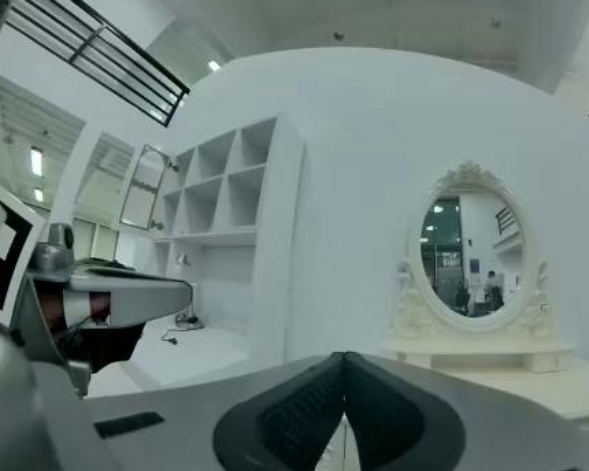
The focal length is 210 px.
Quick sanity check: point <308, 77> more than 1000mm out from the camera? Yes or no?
Yes.

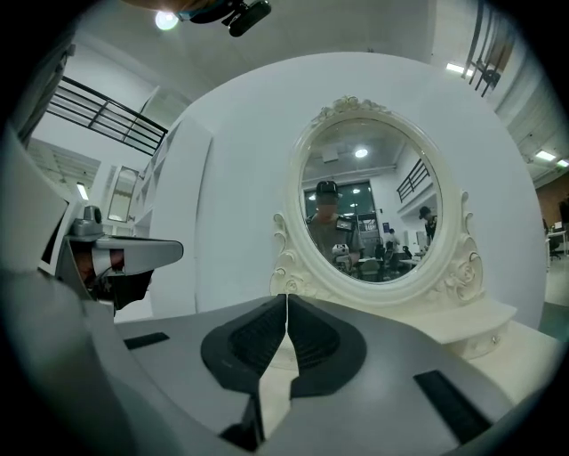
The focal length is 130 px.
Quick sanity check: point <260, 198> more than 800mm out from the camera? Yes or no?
No.

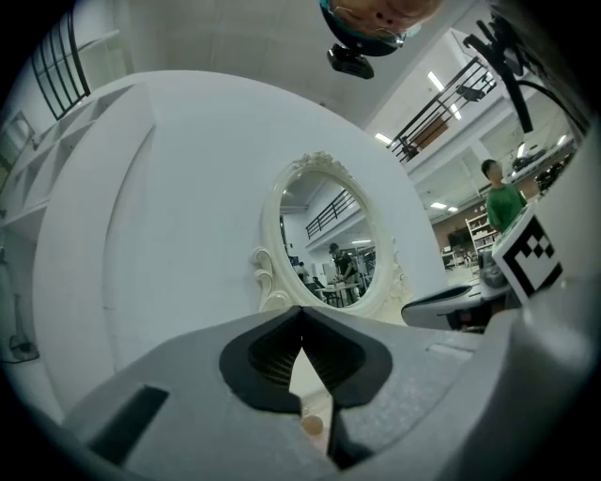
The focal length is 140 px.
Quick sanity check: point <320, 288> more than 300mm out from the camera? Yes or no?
Yes.

